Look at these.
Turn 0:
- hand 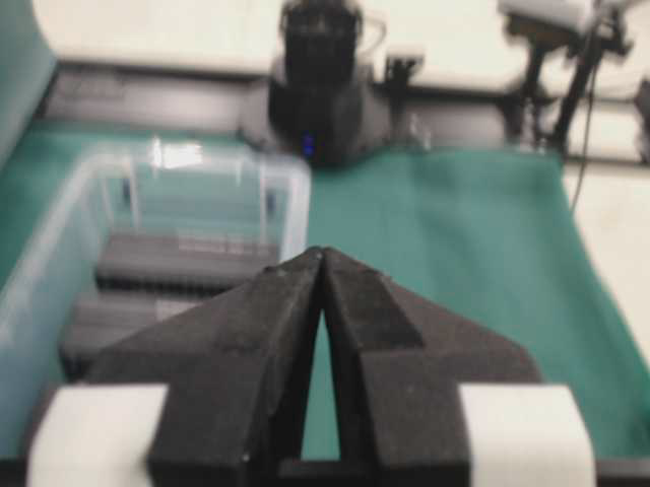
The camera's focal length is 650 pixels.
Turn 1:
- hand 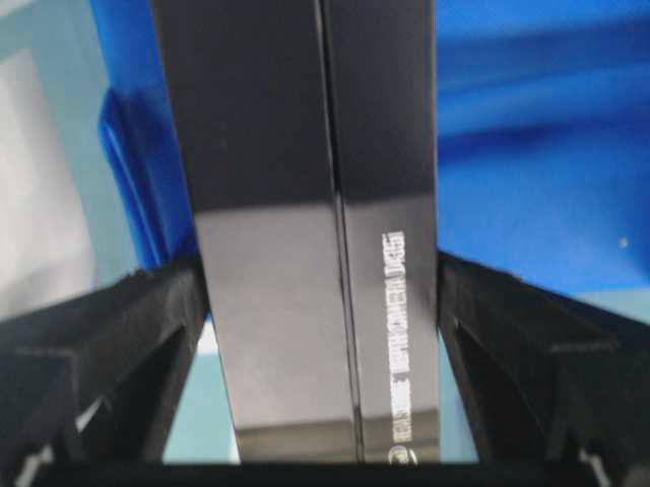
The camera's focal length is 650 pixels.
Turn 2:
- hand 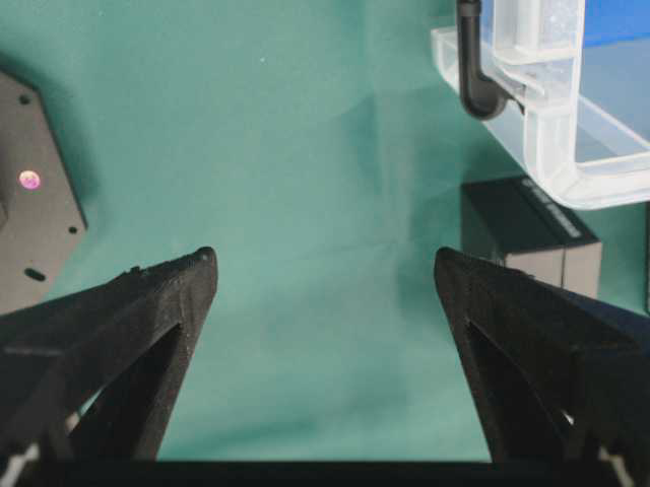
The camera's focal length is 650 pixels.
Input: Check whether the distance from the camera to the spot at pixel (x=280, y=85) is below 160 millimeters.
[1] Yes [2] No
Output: [2] No
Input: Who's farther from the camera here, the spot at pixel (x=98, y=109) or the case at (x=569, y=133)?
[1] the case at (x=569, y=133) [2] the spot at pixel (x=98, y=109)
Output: [2] the spot at pixel (x=98, y=109)
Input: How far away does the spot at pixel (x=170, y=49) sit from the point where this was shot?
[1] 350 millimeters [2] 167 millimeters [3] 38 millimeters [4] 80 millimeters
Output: [1] 350 millimeters
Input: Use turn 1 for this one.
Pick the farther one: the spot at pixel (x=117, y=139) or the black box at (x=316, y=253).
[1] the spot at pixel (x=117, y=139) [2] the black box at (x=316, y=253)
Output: [1] the spot at pixel (x=117, y=139)
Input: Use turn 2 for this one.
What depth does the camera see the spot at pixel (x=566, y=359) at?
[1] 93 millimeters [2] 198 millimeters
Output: [1] 93 millimeters
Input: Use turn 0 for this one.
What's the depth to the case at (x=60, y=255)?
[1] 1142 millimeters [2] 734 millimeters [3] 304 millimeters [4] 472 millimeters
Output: [4] 472 millimeters
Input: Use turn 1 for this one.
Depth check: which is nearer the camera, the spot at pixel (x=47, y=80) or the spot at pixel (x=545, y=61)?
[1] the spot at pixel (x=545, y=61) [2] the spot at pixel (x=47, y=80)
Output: [2] the spot at pixel (x=47, y=80)
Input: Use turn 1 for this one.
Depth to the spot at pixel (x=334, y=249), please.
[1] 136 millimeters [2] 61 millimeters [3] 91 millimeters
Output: [1] 136 millimeters
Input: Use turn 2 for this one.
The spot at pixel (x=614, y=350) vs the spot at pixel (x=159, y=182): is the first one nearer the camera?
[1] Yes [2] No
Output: [1] Yes
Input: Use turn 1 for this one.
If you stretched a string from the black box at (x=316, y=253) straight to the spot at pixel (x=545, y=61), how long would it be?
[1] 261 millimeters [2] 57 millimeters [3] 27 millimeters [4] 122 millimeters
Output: [4] 122 millimeters
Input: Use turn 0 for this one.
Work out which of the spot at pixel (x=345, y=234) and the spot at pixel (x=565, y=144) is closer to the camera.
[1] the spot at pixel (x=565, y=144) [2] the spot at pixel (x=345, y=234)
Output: [2] the spot at pixel (x=345, y=234)
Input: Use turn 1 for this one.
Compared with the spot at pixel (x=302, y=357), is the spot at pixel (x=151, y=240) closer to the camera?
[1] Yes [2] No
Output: [2] No
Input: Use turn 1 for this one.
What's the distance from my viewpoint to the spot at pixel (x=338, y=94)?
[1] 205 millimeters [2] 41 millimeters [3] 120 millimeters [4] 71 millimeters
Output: [3] 120 millimeters
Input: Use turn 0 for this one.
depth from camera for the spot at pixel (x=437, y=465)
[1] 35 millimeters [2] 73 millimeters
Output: [2] 73 millimeters
